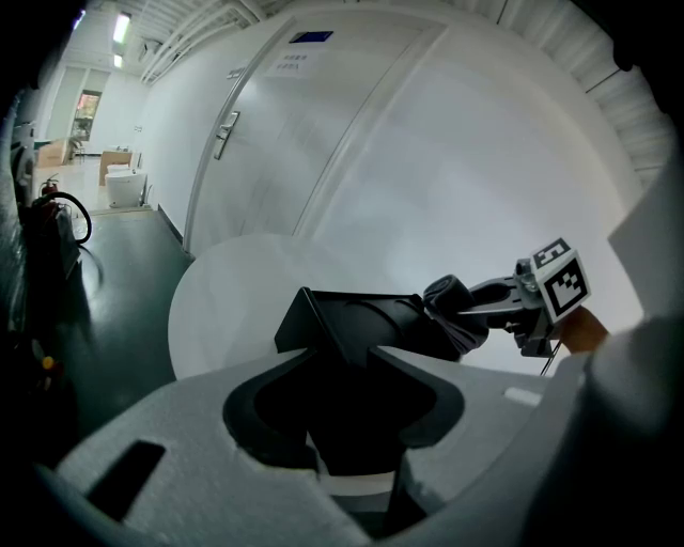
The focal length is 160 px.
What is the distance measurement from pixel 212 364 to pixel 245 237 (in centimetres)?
26.9

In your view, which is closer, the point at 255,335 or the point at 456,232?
the point at 255,335

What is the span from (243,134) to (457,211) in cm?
118.7

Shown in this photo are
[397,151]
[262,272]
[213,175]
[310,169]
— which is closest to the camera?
[262,272]

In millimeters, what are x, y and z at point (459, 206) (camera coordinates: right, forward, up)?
(434, 495, 237)

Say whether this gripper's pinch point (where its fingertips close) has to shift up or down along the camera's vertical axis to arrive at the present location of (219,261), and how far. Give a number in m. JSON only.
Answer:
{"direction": "up", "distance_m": 0.068}

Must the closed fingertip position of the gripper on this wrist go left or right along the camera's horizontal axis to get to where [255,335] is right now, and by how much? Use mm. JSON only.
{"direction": "left", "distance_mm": 107}

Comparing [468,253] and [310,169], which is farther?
[310,169]

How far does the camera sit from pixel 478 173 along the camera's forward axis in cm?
44.5

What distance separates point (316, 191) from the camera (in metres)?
0.645

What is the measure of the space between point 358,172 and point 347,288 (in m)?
0.486

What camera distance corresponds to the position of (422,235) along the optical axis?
56.1 cm

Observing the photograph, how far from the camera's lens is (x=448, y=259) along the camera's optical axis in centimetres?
54.7

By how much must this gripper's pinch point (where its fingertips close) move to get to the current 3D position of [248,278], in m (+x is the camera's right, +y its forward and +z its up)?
(-0.152, 0.118, 0.041)

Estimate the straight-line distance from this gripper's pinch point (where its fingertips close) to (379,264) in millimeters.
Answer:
551

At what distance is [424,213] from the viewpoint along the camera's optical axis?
1.772 feet

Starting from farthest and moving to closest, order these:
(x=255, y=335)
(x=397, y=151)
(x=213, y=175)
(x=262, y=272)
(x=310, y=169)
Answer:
(x=213, y=175) → (x=310, y=169) → (x=397, y=151) → (x=262, y=272) → (x=255, y=335)

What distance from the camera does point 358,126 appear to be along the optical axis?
20.83 inches

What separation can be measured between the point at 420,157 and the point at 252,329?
0.718 meters

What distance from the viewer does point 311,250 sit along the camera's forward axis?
1.420ft

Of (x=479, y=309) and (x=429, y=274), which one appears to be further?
(x=429, y=274)

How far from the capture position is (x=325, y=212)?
2.150 ft

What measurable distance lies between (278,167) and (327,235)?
43.4 cm

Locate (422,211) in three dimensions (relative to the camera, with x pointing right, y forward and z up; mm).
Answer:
(301, 541, 222)

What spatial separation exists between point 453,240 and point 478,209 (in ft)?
0.512

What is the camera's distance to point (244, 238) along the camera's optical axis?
30.7cm

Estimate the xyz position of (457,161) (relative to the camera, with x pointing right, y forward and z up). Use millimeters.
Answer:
(437, 458, 410)
